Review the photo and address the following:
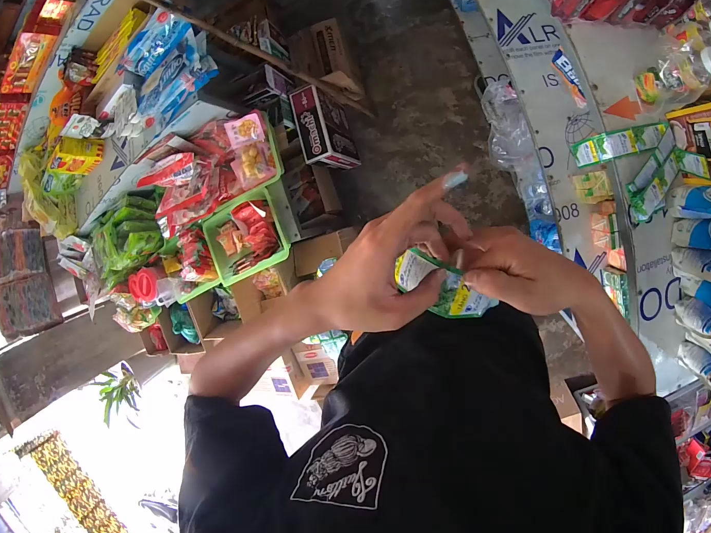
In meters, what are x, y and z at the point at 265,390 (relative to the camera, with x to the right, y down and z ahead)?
(-0.456, 0.596, 1.428)

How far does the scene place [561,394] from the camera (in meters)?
1.277

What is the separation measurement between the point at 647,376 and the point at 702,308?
0.233 m

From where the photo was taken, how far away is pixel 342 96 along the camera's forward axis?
47.51 inches

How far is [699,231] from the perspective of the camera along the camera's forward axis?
0.909 ft

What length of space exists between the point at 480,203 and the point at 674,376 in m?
1.116

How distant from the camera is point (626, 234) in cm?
38.9

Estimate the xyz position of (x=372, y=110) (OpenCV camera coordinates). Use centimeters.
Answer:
(5.7, -73.8, 137.7)

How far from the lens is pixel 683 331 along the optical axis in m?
0.362

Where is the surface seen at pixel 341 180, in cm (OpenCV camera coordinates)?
(-7.7, -41.9, 151.5)

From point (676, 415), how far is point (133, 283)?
2753 mm

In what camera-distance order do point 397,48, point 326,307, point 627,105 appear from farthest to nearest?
point 397,48 → point 627,105 → point 326,307

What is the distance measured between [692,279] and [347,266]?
60.1cm

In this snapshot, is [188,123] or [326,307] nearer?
[326,307]

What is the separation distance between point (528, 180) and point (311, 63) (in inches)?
41.29

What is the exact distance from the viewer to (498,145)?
1.055 m

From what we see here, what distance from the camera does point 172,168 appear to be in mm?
887

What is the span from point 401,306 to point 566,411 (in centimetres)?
146.2

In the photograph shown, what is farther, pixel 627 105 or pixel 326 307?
pixel 627 105

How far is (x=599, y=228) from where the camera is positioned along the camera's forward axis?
2.266 feet

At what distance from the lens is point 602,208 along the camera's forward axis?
712 mm

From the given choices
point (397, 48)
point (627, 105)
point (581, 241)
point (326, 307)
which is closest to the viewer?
point (326, 307)
